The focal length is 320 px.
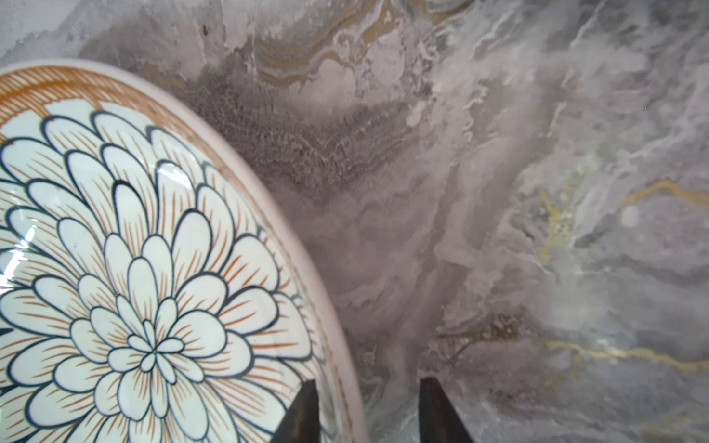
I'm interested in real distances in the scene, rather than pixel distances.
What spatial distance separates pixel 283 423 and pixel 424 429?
4.3 cm

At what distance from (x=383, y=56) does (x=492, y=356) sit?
9.3 centimetres

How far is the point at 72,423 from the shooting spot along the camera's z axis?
0.511ft

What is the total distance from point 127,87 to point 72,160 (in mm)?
61

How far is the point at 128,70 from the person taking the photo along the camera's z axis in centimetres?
13.5

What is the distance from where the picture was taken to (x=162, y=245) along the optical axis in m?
0.130

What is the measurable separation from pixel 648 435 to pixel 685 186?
0.212 ft

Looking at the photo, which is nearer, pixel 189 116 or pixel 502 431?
pixel 189 116

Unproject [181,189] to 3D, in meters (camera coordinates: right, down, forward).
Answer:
(-0.063, -0.011, 0.121)

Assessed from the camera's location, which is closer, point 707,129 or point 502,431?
point 707,129

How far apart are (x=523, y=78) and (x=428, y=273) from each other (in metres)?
0.060

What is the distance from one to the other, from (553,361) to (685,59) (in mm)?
81

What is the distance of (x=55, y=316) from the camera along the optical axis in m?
0.153

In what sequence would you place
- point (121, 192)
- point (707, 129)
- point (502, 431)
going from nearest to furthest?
point (707, 129) → point (502, 431) → point (121, 192)

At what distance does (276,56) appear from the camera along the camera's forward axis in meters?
0.112

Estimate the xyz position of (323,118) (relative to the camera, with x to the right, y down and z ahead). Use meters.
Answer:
(-0.010, -0.033, 0.109)

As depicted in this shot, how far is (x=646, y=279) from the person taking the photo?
0.084m

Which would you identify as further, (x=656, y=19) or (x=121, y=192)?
(x=121, y=192)

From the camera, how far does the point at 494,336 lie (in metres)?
0.099

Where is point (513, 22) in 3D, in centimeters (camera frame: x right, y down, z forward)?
(4.4, -5.1, 8.7)

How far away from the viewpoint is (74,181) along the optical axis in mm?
130

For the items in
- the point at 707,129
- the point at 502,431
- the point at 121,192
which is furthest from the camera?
the point at 121,192

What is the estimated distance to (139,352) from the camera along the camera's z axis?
0.141m
